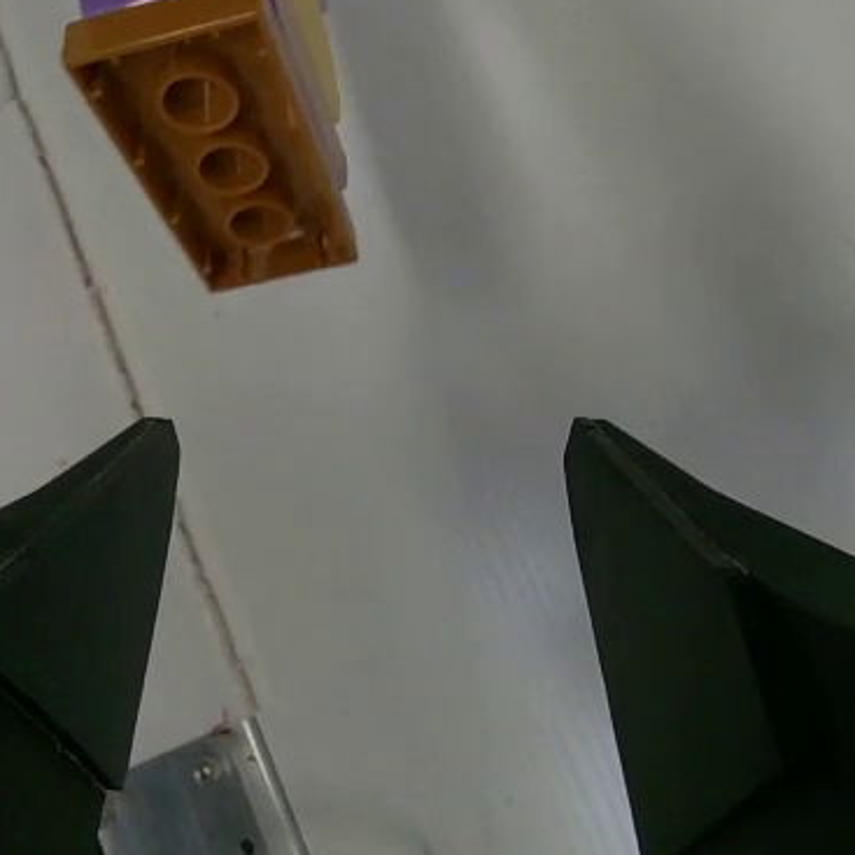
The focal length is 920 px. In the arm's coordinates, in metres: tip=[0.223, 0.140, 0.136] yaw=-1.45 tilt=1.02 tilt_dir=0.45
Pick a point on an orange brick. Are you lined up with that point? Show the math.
Orange brick: pixel (189, 78)
Where the gripper would land, going straight down: (599, 423)
Error right in the picture ≈ -0.021 m
Error up in the picture ≈ 0.060 m
Picture right, in the arm's axes = (cos(yaw), sin(yaw)) = (cos(-1.45), sin(-1.45)) = (0.121, -0.993)
Picture up, in the arm's axes = (-sin(yaw), cos(yaw)) = (0.993, 0.121)
Move = error right × picture right + error up × picture up = -0.021 × (0.121, -0.993) + 0.060 × (0.993, 0.121) = (0.057, 0.028) m
Target = tip + move = (0.223, 0.140) + (0.057, 0.028) = (0.280, 0.168) m
Distance to move = √(0.057² + 0.028²) = 0.064 m
Lined up (within 0.02 m)? 0.064 ≥ 0.02, so no
